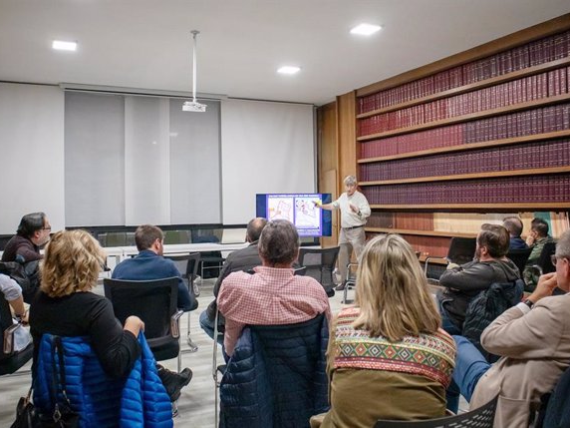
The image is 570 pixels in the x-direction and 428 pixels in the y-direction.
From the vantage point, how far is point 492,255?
2865 millimetres

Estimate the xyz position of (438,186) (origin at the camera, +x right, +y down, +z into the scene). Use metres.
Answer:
(1.99, -0.36, 6.64)

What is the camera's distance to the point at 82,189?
7305 mm

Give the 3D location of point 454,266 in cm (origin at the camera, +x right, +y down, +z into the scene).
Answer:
(101, 31, 306)

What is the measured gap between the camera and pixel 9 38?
205 inches

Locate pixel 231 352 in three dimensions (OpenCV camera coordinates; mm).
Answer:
(-220, 572, 2083)

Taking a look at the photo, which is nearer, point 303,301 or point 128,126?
point 303,301

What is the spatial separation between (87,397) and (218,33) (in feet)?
13.8

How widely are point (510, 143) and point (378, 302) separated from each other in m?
4.78

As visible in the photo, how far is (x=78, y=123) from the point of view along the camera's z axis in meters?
7.27

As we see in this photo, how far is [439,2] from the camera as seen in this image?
4.55 m

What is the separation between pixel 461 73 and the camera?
6.19 meters

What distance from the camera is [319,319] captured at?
1990mm

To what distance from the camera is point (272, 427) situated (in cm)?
197

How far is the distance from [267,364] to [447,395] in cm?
88

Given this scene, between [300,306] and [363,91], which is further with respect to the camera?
[363,91]

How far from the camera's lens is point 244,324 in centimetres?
196

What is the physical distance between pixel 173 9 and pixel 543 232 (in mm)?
3787

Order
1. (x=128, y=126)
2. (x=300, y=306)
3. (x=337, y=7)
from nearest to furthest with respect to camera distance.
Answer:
(x=300, y=306) → (x=337, y=7) → (x=128, y=126)

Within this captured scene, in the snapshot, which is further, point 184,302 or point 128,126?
point 128,126

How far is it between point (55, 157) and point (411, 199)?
506 centimetres

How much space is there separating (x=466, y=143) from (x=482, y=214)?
2.93 ft

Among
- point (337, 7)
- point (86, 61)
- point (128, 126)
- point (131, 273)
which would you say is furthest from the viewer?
point (128, 126)
